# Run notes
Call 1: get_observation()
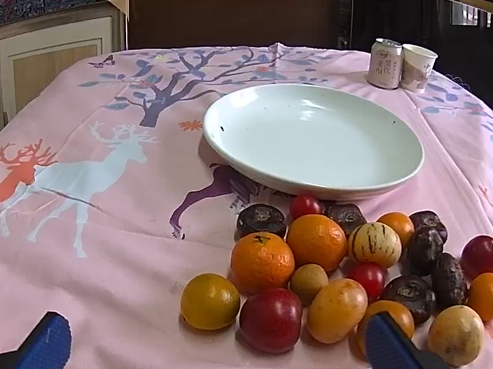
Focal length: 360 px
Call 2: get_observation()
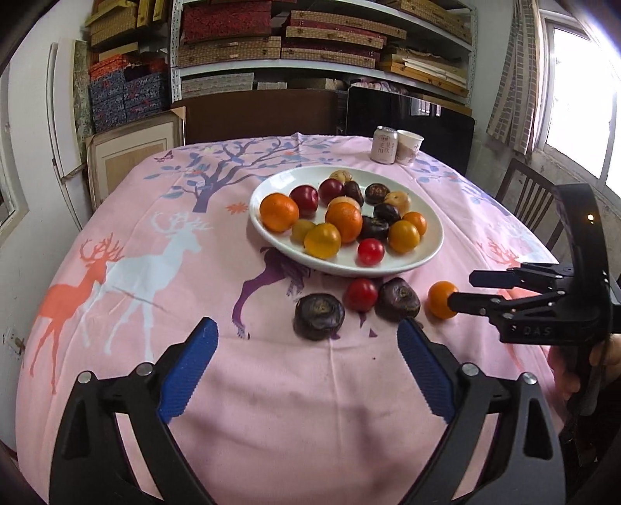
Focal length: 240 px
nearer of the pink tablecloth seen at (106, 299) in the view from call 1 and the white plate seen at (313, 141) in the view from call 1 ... the pink tablecloth
